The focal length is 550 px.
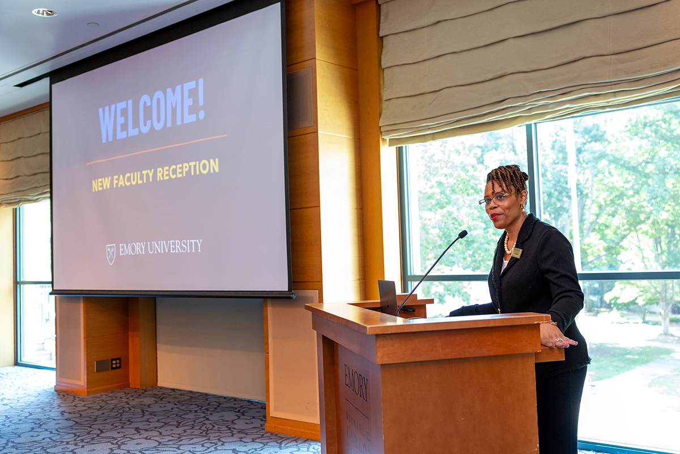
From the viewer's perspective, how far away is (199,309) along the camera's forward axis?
5.36m

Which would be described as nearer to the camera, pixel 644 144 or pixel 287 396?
pixel 644 144

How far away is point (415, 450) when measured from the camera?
4.88 ft

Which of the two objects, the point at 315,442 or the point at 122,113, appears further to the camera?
the point at 122,113

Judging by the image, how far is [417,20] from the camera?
398 centimetres

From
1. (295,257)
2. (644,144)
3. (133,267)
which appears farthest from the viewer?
(133,267)

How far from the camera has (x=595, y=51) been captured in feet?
10.4

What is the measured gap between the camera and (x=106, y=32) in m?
4.82

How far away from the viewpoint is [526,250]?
204 centimetres

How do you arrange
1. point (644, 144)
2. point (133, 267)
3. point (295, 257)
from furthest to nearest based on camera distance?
1. point (133, 267)
2. point (295, 257)
3. point (644, 144)

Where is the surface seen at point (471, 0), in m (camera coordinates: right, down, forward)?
(0.89, -1.53, 3.73)

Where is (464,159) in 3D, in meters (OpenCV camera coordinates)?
(0.91, -0.49, 4.04)

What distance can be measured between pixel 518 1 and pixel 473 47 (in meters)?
0.38

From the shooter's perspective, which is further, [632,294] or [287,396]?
[287,396]

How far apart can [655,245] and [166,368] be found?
459 cm

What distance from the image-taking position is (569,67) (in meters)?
3.27

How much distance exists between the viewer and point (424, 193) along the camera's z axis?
4.27 metres

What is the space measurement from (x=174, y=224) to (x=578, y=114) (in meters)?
3.12

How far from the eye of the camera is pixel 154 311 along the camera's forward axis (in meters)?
5.79

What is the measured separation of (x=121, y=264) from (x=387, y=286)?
353 cm

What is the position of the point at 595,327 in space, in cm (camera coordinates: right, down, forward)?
(162, 63, 349)

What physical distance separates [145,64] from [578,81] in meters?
3.54

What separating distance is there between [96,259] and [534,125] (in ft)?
13.2
